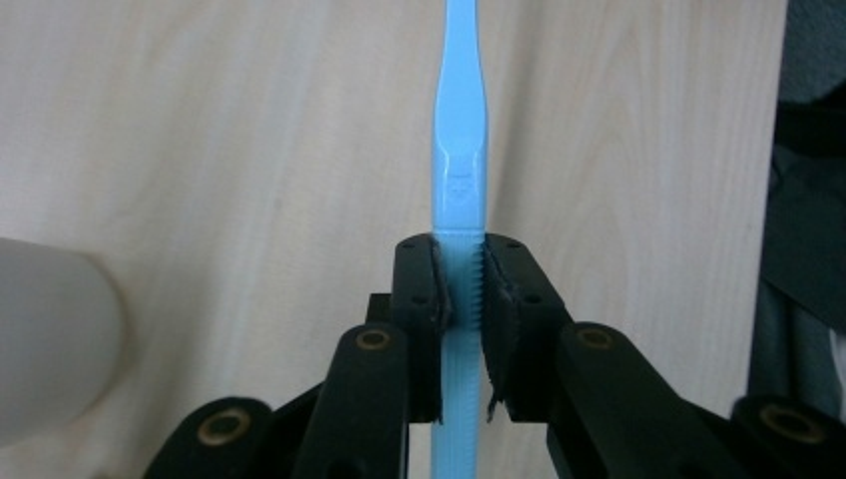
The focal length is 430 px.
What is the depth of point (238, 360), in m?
0.167
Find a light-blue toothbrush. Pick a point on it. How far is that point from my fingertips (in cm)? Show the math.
Where the fingertips would meet: pixel (460, 268), depth ≈ 11.4 cm
Light-blue toothbrush: pixel (459, 132), depth ≈ 8.6 cm
Forward = object depth - fingertip depth = 8.6 - 11.4 = -2.8 cm
Right of the fingertips ≈ -0.2 cm
Down from the fingertips ≈ -2.9 cm
Distance = √(forward² + right² + down²) = √((-2.8)² + (-0.2)² + (-2.9)²) = 4.0 cm
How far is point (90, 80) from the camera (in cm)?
18.5
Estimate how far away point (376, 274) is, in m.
0.170
